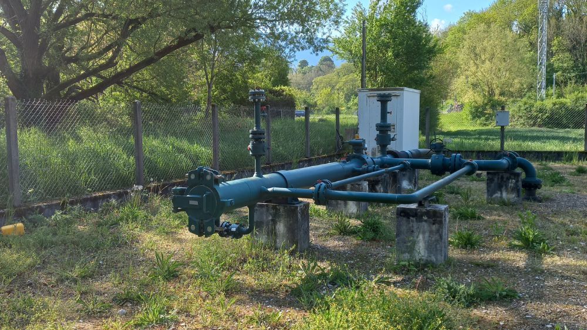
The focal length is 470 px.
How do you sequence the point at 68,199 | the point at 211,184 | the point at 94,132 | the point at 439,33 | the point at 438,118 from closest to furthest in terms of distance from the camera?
the point at 211,184
the point at 68,199
the point at 94,132
the point at 438,118
the point at 439,33

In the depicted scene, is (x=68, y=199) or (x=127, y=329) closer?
(x=127, y=329)

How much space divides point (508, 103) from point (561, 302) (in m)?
39.0

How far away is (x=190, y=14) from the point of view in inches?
501

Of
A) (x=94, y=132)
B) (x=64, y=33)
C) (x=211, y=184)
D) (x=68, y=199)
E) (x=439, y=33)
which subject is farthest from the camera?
(x=439, y=33)

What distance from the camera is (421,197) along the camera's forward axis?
394 cm

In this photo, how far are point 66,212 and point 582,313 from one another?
5798 mm

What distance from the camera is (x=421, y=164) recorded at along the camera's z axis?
7.18 m

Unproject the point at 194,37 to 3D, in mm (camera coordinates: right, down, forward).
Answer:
(-3072, -3947, 14492)

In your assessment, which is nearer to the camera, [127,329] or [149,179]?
[127,329]

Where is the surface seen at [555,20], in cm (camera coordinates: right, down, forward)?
(2793, -1536, 4972)

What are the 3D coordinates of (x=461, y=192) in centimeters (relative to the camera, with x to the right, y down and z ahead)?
(292, 48, 814)

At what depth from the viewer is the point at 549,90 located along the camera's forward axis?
47.4 m

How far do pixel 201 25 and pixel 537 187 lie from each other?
9441 millimetres

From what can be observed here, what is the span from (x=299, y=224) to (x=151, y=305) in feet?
5.85

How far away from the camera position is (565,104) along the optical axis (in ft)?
102

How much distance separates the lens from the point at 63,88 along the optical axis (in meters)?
14.1

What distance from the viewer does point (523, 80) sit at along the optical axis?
135 ft

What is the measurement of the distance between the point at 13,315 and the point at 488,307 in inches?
135

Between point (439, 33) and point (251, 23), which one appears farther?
point (439, 33)

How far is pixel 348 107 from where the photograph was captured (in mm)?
71188

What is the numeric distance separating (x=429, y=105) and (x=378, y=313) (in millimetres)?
25369

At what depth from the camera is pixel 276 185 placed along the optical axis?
4.81m
